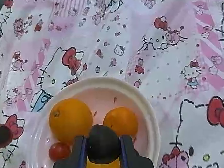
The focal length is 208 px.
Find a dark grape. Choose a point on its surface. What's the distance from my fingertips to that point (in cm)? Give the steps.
Where the fingertips would meet: pixel (104, 146), depth ≈ 12.9 cm
Dark grape: pixel (102, 145), depth ≈ 11.1 cm
Ahead = object depth - fingertip depth = 11.1 - 12.9 = -1.8 cm
Right of the fingertips ≈ -0.1 cm
Down from the fingertips ≈ -0.6 cm
Total distance = sqrt(ahead^2 + right^2 + down^2) = sqrt((-1.8)^2 + (-0.1)^2 + (-0.6)^2) = 1.9 cm
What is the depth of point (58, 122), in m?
0.258
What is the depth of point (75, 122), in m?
0.257
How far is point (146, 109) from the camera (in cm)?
24.1
